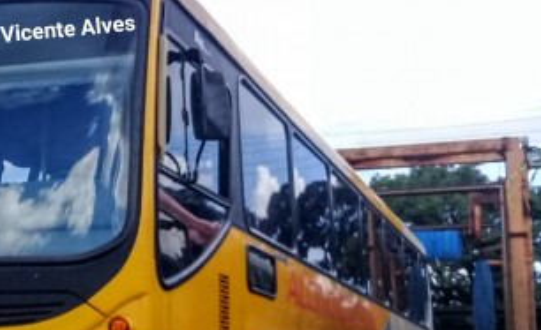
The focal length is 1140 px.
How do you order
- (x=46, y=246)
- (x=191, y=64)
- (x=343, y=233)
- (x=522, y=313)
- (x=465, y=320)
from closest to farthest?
(x=46, y=246) → (x=191, y=64) → (x=343, y=233) → (x=522, y=313) → (x=465, y=320)

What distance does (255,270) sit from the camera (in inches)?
299

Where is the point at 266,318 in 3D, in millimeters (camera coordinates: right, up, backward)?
(-29, -1038, -7691)

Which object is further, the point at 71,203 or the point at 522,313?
the point at 522,313

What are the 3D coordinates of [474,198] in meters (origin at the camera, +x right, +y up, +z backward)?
(3.64, -0.61, -20.84)

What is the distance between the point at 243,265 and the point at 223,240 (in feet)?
1.24

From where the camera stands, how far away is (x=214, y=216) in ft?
22.8

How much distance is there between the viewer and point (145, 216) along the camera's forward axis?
5.78 metres

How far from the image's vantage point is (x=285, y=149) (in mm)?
9143

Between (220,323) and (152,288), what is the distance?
1.07 metres

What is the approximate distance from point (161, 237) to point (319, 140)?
4924mm

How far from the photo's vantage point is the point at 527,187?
18408mm

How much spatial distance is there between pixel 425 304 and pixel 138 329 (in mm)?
11729

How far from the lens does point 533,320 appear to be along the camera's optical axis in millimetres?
17716

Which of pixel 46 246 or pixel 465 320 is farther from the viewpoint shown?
pixel 465 320

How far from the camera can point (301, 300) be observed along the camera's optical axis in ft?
28.9

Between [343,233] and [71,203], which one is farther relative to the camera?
[343,233]

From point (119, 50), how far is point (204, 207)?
1161 millimetres

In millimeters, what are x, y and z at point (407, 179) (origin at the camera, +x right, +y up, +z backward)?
(5371, -570, -45684)

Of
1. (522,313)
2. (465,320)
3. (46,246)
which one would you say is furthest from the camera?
(465,320)

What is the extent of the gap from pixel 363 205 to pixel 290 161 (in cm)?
323

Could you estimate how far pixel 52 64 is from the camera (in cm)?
614

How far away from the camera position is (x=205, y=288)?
653 cm
